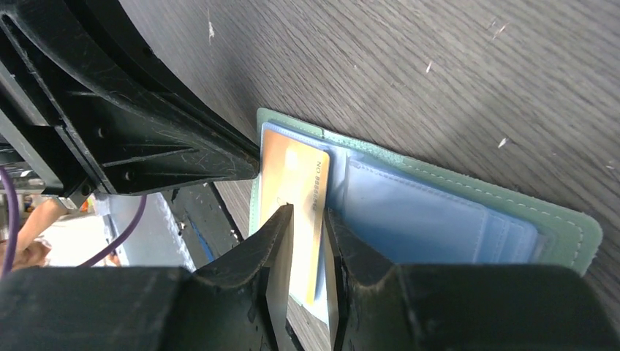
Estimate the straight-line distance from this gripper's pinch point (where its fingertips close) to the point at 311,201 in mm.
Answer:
7

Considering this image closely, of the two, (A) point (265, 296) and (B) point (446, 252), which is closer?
(A) point (265, 296)

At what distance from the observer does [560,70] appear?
8.2 cm

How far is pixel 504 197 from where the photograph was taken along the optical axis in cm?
9.7

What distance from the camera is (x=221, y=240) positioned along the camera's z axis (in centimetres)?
26.7

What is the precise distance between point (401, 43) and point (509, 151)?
2.06 inches

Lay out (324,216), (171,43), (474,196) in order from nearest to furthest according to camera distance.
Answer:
(474,196), (324,216), (171,43)

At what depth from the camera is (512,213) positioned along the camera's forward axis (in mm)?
95

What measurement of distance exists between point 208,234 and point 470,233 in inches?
9.33

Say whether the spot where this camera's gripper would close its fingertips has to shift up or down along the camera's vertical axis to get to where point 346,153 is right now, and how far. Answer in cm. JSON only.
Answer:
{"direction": "up", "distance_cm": 2.7}

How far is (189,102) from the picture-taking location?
166 mm

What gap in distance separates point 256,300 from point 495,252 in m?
0.08

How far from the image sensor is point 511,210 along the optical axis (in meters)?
0.10

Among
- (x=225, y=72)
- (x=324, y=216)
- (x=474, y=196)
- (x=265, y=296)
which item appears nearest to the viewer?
(x=265, y=296)

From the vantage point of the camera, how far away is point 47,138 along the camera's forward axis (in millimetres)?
149

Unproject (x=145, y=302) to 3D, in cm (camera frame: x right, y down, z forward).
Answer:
(-1.7, 1.3, 3.2)

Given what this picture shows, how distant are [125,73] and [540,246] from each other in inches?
6.91

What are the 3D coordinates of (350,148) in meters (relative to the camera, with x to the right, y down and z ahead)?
(0.017, -0.012, 0.137)

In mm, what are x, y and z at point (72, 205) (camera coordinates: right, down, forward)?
(-126, 15, 164)

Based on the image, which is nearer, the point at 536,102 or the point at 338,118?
the point at 536,102

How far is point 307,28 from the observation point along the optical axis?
148 millimetres

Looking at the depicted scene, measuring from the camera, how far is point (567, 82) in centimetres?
8.1

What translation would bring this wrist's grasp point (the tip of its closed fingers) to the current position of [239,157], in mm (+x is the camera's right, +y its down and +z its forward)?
(-36, -27, 23)

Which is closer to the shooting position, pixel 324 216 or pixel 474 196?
pixel 474 196

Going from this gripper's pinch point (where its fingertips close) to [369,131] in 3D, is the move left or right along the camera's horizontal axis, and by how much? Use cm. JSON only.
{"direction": "right", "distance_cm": 2.7}

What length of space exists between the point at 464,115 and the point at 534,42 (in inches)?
1.04
